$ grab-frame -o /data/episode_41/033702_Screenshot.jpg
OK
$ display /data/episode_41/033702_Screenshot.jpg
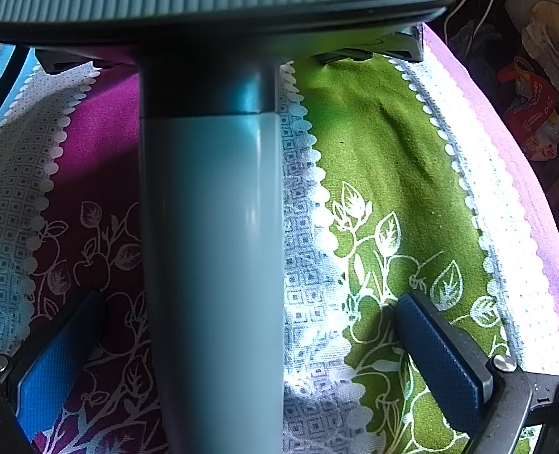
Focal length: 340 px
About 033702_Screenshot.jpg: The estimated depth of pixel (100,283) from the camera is eleven centimetres.
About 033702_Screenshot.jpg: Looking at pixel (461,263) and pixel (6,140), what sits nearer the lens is pixel (461,263).
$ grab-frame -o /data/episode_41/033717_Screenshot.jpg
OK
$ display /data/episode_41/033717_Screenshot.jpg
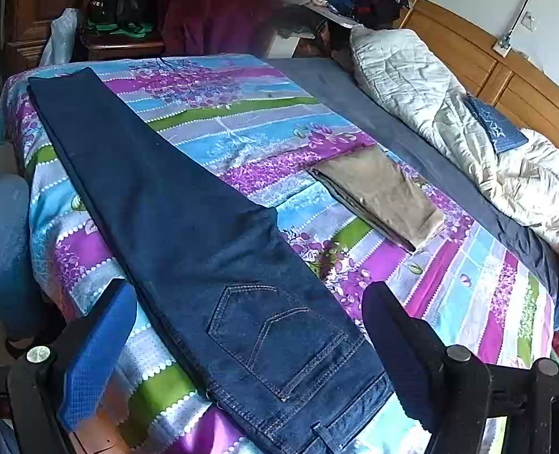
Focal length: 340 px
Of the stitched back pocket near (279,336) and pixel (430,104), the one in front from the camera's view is the stitched back pocket near (279,336).
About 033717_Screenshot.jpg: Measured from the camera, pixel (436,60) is one hundred twenty-seven centimetres away.
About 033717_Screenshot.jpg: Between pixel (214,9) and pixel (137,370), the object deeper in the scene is pixel (214,9).
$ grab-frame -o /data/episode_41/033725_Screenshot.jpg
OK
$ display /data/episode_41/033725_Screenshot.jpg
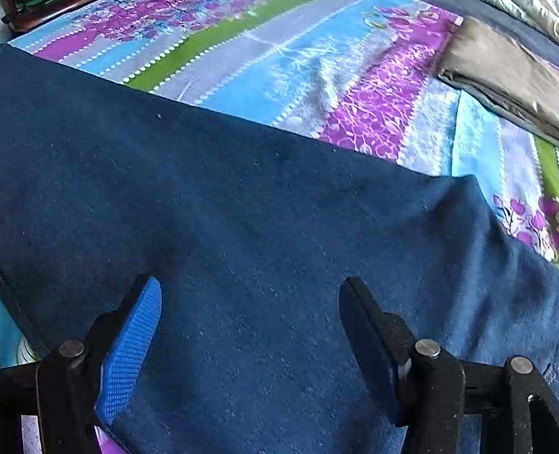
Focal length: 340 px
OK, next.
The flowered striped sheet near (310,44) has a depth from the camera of thirty-seven centimetres.
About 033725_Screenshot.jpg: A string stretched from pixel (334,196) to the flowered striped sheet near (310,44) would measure twenty-five centimetres.
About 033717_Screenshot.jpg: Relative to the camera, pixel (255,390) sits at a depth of thirty-seven centimetres.
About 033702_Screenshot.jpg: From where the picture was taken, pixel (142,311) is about ten centimetres away.
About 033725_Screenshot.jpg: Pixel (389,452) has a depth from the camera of thirteen centimetres.
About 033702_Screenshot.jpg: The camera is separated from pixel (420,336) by nine centimetres.
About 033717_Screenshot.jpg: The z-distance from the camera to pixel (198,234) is fifty-one centimetres.
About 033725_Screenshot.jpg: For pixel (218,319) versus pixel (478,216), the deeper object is pixel (478,216).
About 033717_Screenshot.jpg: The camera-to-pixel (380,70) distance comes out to one hundred twenty-seven centimetres.
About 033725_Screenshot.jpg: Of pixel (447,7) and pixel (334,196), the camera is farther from pixel (447,7).
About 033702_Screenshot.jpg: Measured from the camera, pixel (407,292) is eleven centimetres away.
